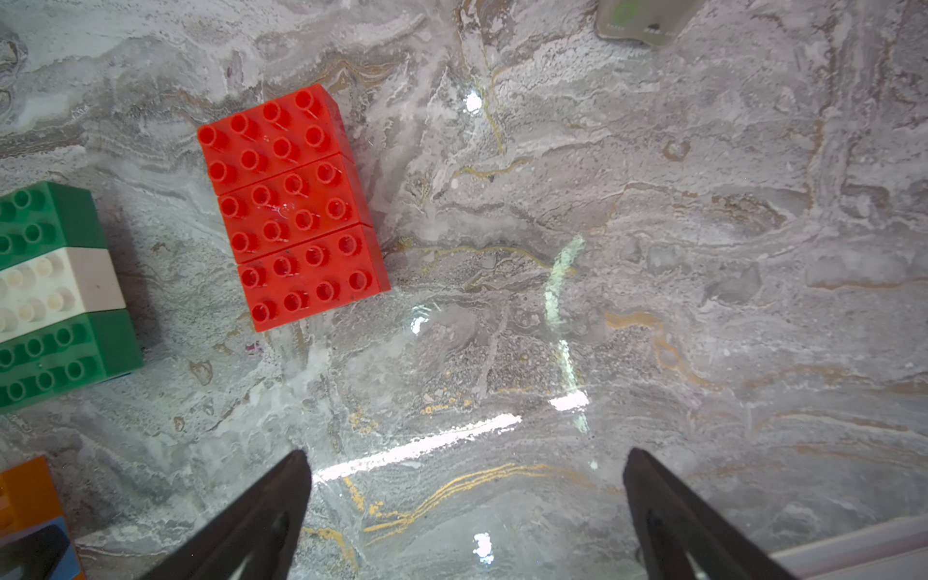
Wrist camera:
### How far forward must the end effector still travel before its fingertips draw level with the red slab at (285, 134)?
Approx. 10.5 centimetres.

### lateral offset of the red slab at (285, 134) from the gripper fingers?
It's 8.7 centimetres left.

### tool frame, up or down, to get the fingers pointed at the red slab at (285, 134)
Move up.

